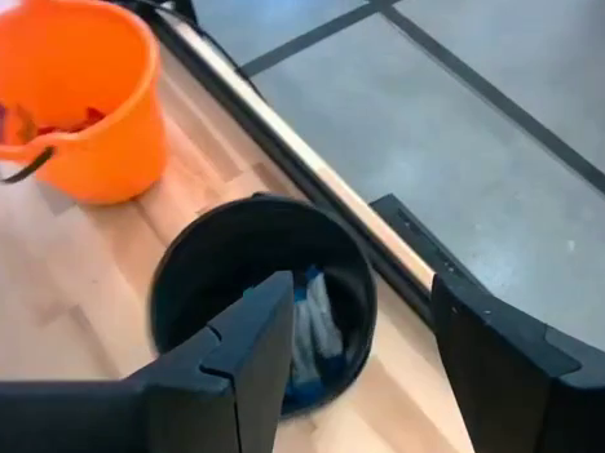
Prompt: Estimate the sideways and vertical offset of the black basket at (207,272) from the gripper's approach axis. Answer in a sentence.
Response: The gripper should go 10.9 centimeters left and 9.4 centimeters down.

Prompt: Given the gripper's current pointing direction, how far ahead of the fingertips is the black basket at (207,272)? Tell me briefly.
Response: Around 19.6 centimeters to go.

